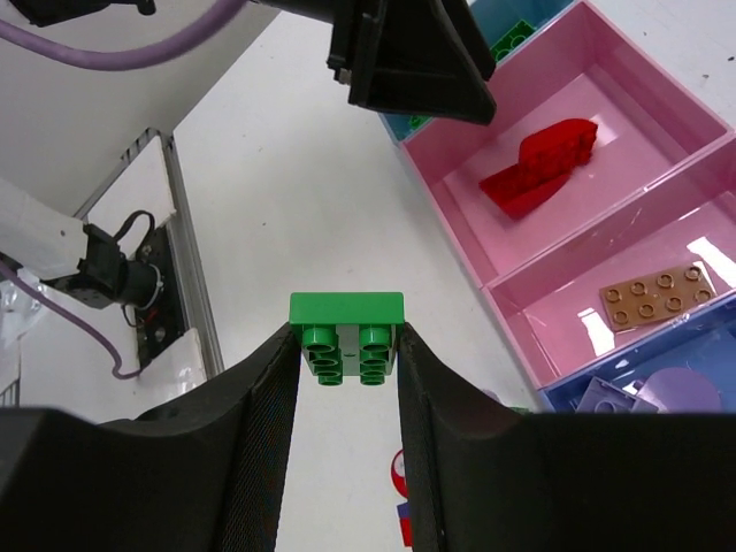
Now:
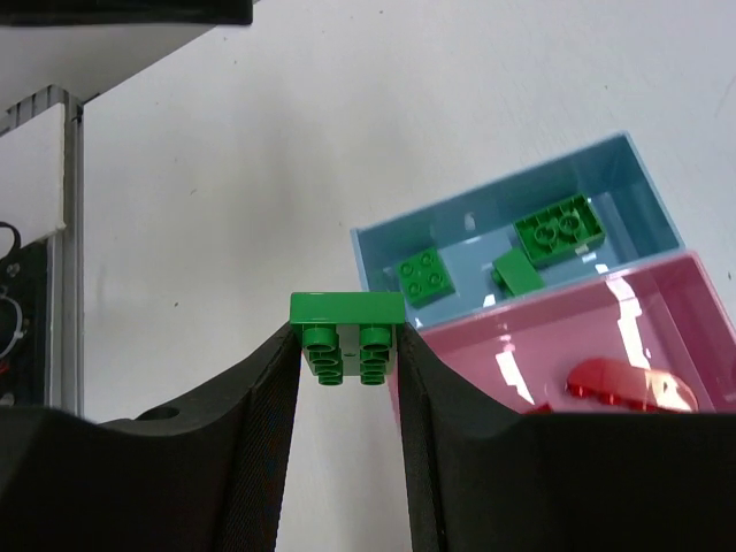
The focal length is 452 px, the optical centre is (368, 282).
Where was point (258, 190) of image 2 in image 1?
[305, 128]
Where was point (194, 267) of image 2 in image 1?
[272, 195]
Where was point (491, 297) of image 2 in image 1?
hidden
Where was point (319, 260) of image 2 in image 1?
[358, 152]
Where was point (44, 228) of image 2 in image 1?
[163, 215]
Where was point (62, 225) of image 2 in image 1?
[174, 211]
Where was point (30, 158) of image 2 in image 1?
[143, 179]
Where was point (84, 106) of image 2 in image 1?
[173, 132]
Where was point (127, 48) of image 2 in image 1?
[194, 83]
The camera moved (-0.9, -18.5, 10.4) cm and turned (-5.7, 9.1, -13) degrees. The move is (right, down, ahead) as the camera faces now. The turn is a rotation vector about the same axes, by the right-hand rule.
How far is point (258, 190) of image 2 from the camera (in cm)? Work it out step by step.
Match in image 1: (305, 128)
Lens distortion: small
Corrected for the turn = (305, 128) rotated by (5.7, -9.1, 13) degrees = (271, 51)
Parallax in y = 51 - 190 = -139 px
Pixels from centre = 51 - 282 = -231 px
Depth = (focal length * move down - pixels from centre * move ahead) / parallax = (452 * (-18.5) - (-231) * 10.4) / (-139) = (-8362 - (-2402.4)) / (-139) = -5959.6 / (-139) = 42.9 cm
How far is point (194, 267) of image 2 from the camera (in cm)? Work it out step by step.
Match in image 1: (272, 195)
Lens distortion: small
Corrected for the turn = (272, 195) rotated by (5.7, -9.1, 13) degrees = (220, 113)
Parallax in y = 113 - 267 = -154 px
Pixels from centre = 113 - 282 = -169 px
Depth = (focal length * move down - pixels from centre * move ahead) / parallax = (452 * (-18.5) - (-169) * 10.4) / (-154) = (-8362 - (-1757.6)) / (-154) = -6604.4 / (-154) = 42.9 cm
